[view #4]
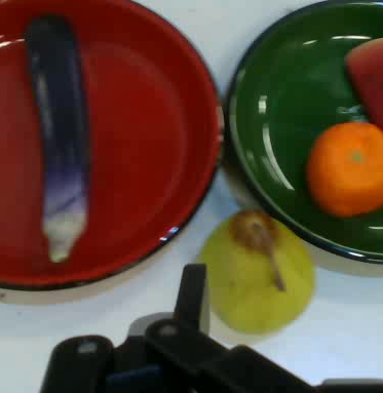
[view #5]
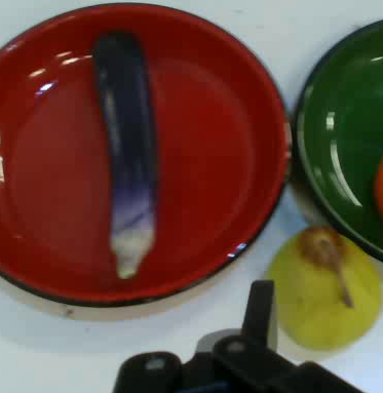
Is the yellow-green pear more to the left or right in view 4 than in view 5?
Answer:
left
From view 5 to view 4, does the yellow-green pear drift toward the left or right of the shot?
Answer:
left
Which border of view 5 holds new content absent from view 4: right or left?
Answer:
left
